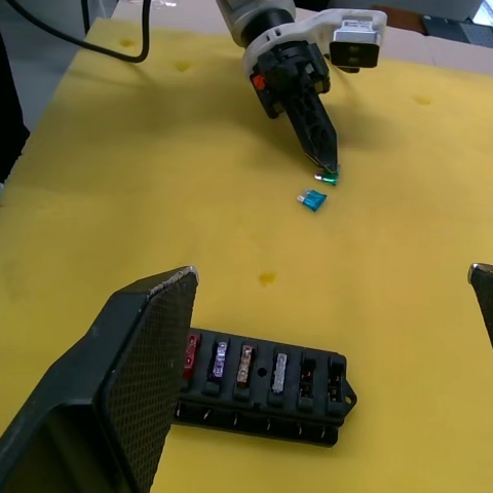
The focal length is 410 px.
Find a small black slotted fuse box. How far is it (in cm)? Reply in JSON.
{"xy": [248, 385], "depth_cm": 19.6}
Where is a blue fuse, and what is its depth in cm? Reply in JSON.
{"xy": [311, 199], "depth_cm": 31.0}
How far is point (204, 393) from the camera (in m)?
0.190
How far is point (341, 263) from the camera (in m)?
0.285
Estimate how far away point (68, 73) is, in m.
0.350
